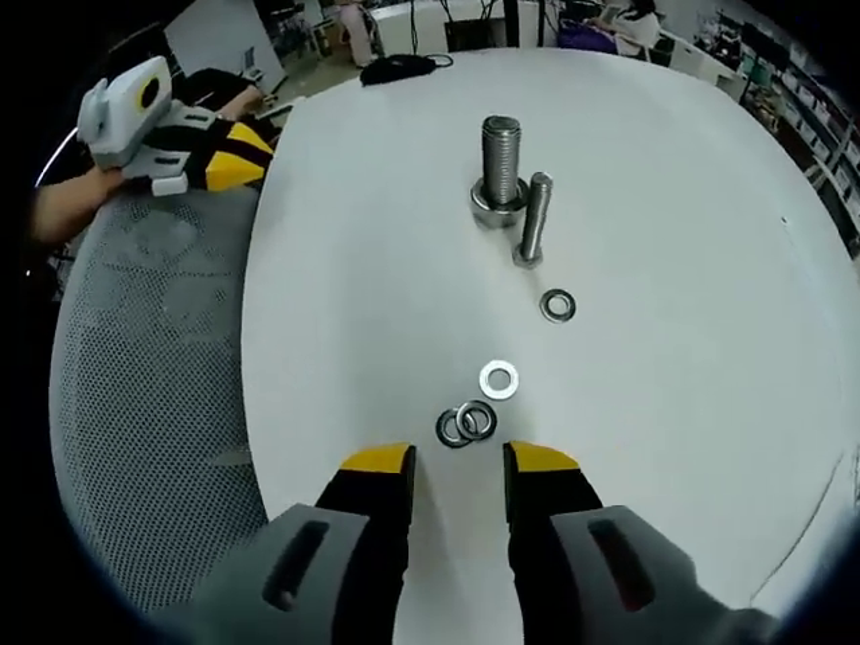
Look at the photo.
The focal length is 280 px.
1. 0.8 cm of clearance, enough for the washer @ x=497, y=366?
No.
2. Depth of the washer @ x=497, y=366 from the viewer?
13.7 cm.
